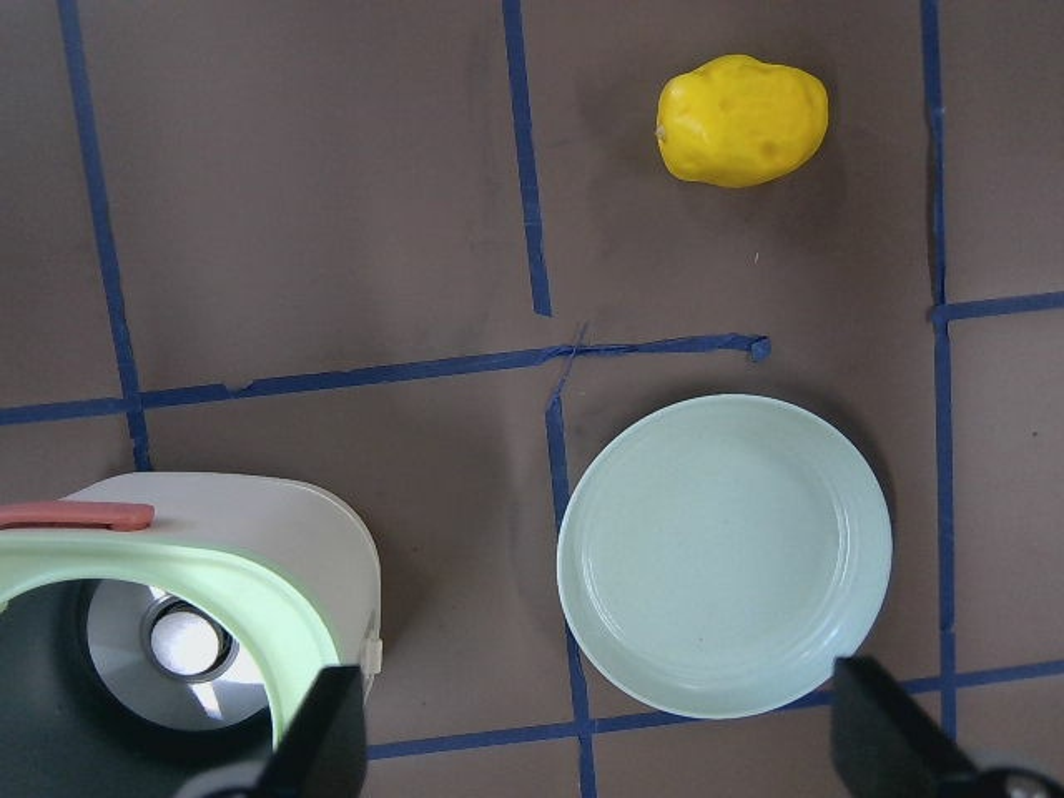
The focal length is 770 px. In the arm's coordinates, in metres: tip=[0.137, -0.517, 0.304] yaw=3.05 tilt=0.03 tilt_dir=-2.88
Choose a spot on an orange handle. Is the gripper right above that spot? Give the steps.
Orange handle: pixel (120, 516)
Going straight down, the gripper lands at: (542, 454)
Offset right in the image ≈ -0.180 m
Offset up in the image ≈ 0.000 m
Image right, in the arm's axes = (cos(yaw), sin(yaw)) = (cos(3.05), sin(3.05)) = (-0.996, 0.091)
Image up, in the arm's axes = (-sin(yaw), cos(yaw)) = (-0.091, -0.996)
Move = offset right * image right + offset up * image up = -0.180 * (-0.996, 0.091) + 0.000 * (-0.091, -0.996) = (0.179, -0.016) m
Target = tip + move = (0.137, -0.517) + (0.179, -0.016) = (0.316, -0.533) m
Length of the move = sqrt(0.179^2 + (-0.016)^2) = 0.180 m
Lined up (within 0.02 m)? 0.180 >= 0.02, so no
